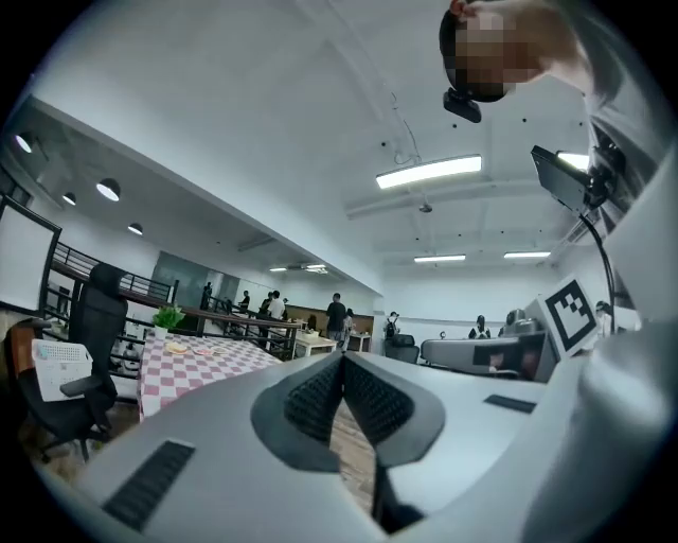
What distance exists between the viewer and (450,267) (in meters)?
4.256

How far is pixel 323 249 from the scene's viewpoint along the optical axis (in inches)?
108.72

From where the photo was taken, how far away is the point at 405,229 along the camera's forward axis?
143.59 inches

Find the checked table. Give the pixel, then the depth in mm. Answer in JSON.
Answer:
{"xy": [208, 358], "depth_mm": 808}

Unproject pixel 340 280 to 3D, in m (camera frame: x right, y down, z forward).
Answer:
(0.057, 0.304, 6.319)

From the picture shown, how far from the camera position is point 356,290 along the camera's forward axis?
5.900 m

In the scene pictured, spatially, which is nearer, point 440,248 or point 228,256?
point 440,248

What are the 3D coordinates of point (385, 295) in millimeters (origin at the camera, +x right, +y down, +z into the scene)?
(1505, 738, 5098)

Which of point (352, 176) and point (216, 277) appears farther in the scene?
point (216, 277)

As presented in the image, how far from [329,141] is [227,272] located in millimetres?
5913

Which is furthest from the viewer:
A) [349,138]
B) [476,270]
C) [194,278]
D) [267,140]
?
[194,278]

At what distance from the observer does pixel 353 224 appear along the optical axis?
364.4 cm

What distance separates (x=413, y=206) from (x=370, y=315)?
148.67 inches

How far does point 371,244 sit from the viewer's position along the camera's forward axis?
14.617 feet

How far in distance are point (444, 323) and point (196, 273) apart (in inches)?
341.16

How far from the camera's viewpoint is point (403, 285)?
192.13 inches

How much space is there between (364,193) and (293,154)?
1493 mm

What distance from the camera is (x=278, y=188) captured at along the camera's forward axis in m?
2.000
